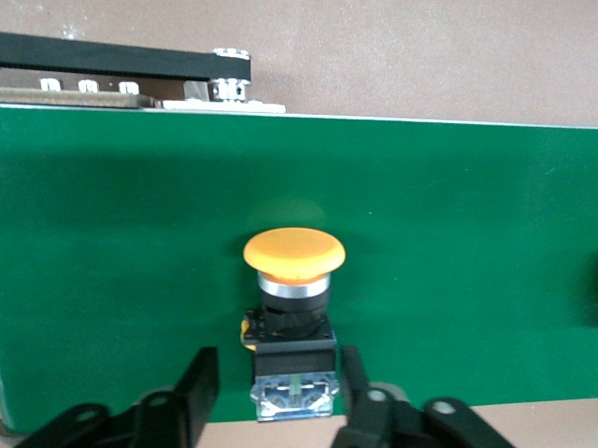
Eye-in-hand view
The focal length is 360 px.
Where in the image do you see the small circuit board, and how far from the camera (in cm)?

I can't spot any small circuit board.

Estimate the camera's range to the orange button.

Approximately 13.9 centimeters.

